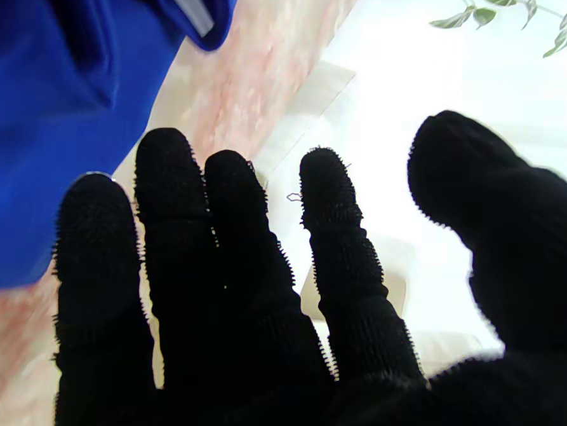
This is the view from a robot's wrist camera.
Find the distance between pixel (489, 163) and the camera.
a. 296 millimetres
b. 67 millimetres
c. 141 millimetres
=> b.
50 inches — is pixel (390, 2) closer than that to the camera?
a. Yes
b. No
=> a.
